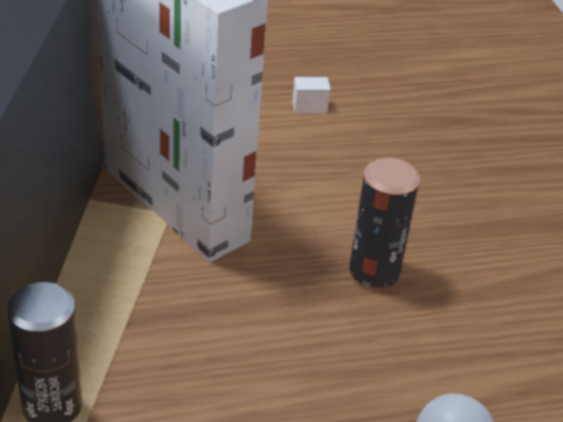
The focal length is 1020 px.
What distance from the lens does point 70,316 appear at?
80.3cm

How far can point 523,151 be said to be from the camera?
1.237m

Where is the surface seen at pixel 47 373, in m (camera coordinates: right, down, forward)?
(-0.191, 0.133, 0.822)

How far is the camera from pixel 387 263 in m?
1.011

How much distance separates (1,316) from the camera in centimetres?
83.9

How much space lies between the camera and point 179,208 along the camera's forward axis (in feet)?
3.451

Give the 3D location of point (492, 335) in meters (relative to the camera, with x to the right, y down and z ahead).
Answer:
(0.206, 0.122, 1.003)

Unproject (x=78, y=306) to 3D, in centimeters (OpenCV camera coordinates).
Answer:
(-19.8, 9.3, 98.7)

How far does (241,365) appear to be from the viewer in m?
0.950

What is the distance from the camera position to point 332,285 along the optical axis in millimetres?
1038

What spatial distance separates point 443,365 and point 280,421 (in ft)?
0.563

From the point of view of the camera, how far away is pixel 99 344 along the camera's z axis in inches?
37.49

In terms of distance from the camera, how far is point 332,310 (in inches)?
39.85
